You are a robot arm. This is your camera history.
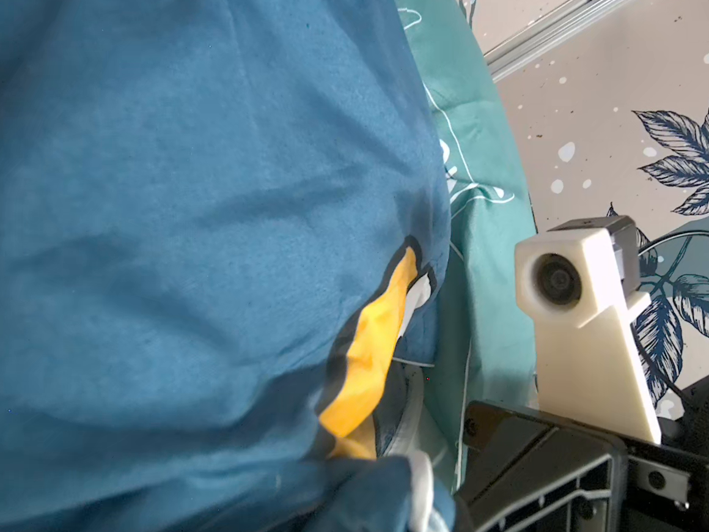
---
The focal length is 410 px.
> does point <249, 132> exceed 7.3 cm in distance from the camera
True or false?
true
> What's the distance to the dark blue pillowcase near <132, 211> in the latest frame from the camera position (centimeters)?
Maybe 7.8 cm.
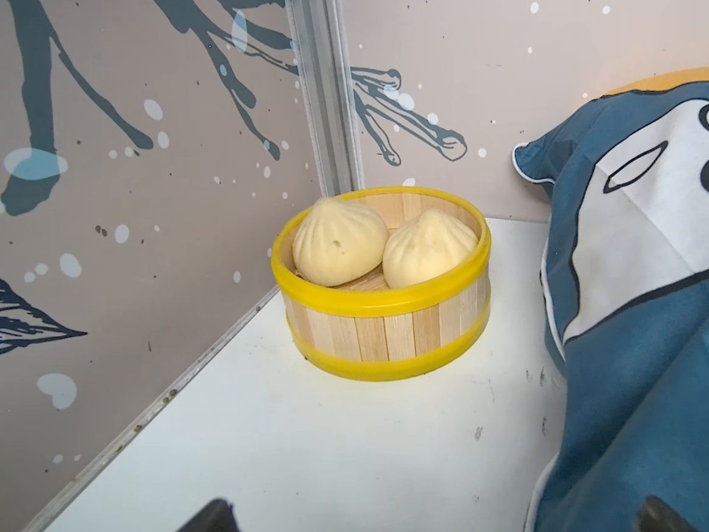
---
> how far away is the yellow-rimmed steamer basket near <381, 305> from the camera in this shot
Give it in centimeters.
Close to 25.0 cm.
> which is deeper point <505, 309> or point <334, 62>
The farther one is point <334, 62>.
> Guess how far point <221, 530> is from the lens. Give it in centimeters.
Depth: 9.4 cm.
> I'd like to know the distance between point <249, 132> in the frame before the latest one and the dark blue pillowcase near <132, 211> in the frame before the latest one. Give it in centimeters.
They're about 2.9 cm apart.
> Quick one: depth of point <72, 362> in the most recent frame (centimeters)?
The depth is 31.0 cm.
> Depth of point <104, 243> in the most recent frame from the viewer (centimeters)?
I'd say 31.9 cm.
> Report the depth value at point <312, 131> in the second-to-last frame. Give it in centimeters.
Point <312, 131> in the second-to-last frame sits about 12.1 cm away.
